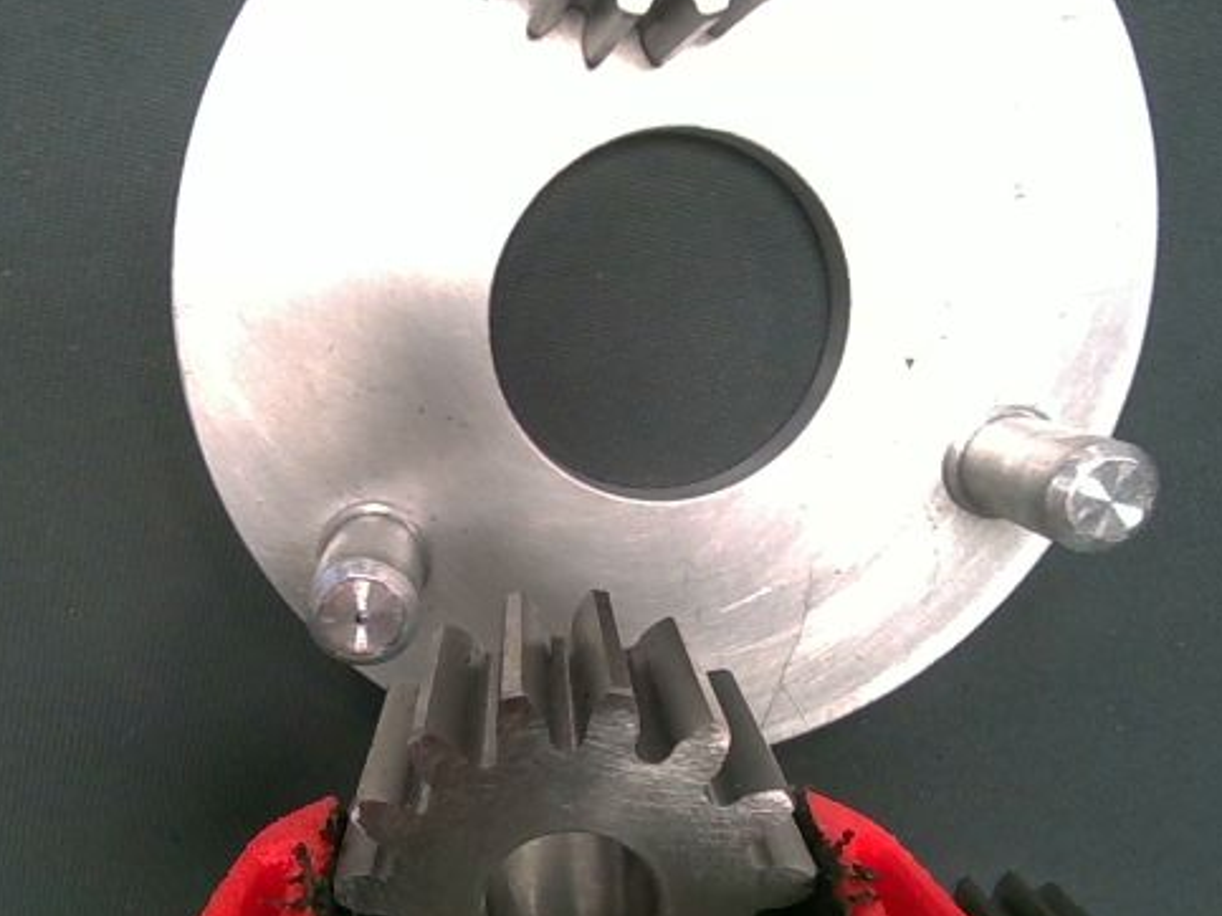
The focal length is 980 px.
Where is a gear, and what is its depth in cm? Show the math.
Location: (611, 904)
Endpoints: (359, 785), (794, 901)
Apparent span = √((794 − 359)² + (901 − 785)²) = 450 px
True span ≈ 3.8 cm
Depth = focal length × true span ÷ apparent span = 980 × 3.8 ÷ 450 = 8.3 cm
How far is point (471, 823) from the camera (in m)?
0.081
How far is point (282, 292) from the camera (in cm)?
13.3
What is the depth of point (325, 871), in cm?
8.3
